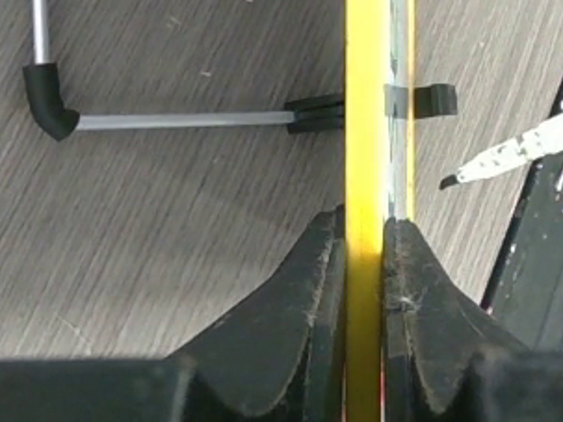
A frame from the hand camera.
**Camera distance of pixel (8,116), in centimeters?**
27 cm

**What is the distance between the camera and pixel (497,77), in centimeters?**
38 cm

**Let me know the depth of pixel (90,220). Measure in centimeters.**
29 cm

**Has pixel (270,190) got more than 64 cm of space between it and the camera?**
no

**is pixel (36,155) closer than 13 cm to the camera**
no

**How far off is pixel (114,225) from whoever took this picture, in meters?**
0.29 m

